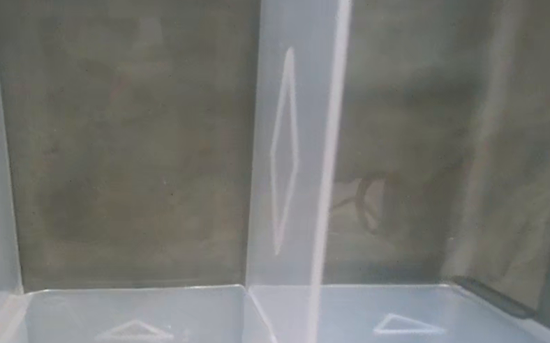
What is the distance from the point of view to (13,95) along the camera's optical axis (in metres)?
0.112

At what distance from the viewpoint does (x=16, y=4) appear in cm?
11.1

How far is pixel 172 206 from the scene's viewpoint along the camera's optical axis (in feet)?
0.412

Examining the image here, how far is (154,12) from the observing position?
0.119 m

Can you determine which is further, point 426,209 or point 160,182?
point 426,209

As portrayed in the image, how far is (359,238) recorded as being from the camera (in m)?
0.141

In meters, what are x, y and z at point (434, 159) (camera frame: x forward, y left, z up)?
(0.143, -0.042, 0.001)

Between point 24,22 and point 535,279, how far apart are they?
0.159 m

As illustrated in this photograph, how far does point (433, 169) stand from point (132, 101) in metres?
0.084

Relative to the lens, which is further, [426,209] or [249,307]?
[426,209]

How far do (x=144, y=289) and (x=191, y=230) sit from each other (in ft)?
0.068

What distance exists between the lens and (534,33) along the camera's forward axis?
145mm

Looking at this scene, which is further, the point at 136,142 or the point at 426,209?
the point at 426,209

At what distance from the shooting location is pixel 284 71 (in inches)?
4.39

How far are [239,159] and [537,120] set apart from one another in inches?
3.24

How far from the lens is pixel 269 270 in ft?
0.372

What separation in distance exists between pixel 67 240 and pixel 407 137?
9.6 centimetres

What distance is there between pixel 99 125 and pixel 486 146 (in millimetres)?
105

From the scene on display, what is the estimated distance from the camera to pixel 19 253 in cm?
11.6

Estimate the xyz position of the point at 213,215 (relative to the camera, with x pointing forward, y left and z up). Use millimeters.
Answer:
(129, 17, -12)

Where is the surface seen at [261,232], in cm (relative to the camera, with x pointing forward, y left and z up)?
(12.3, 0.4, -1.5)
